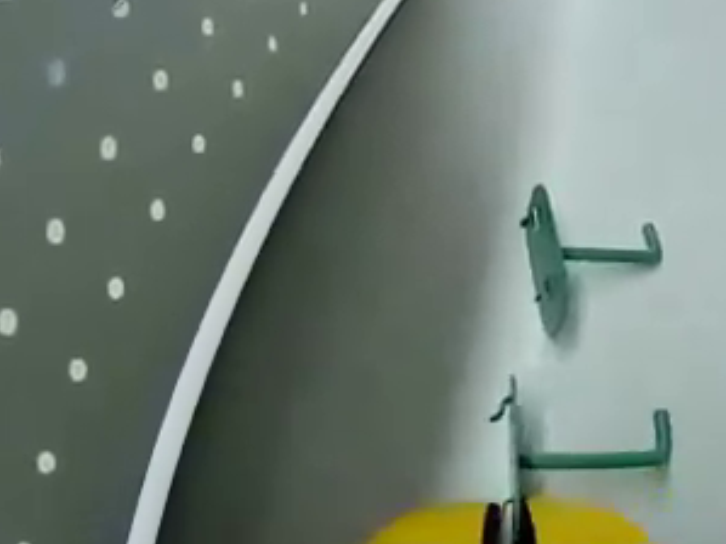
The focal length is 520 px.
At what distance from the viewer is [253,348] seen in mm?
168

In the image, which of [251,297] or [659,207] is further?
[251,297]

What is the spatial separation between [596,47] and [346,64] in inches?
4.69

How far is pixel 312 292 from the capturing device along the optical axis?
173mm

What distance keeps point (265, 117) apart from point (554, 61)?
0.419ft

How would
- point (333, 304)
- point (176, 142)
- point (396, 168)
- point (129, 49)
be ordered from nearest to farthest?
point (129, 49) < point (176, 142) < point (333, 304) < point (396, 168)

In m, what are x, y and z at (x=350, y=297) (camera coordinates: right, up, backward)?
(-0.004, -0.008, -0.167)

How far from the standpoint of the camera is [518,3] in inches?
9.41

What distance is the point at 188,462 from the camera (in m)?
0.153

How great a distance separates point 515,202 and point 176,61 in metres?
0.120

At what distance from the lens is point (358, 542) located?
12.6 centimetres

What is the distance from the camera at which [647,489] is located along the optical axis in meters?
0.109

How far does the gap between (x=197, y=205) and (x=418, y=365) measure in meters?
0.085

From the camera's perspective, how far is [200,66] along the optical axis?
0.146 m

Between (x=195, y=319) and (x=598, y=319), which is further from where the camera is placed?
(x=195, y=319)

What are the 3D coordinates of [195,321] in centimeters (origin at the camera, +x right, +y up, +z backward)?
(-5.6, -1.6, -16.4)

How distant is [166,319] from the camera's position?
15.1cm
